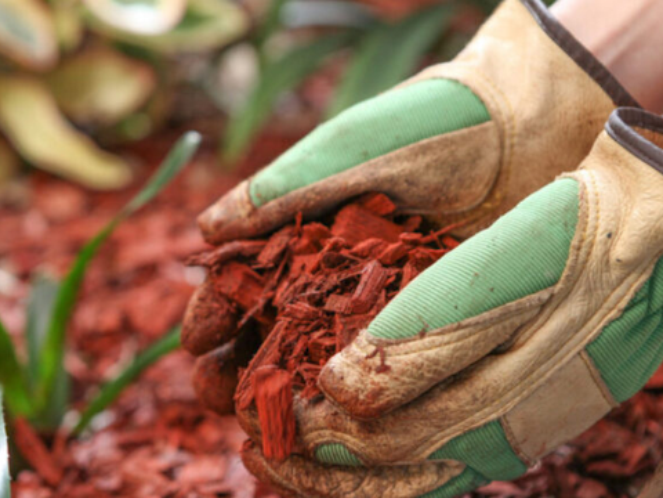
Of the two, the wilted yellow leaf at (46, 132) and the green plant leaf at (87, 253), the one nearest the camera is the green plant leaf.
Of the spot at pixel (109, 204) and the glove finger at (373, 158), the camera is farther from the spot at pixel (109, 204).
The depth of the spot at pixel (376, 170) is 40.3 cm.
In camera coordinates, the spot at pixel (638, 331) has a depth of 35.2 cm.
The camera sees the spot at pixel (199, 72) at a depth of 90.5 cm.
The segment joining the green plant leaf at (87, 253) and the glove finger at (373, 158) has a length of 13.0 cm.
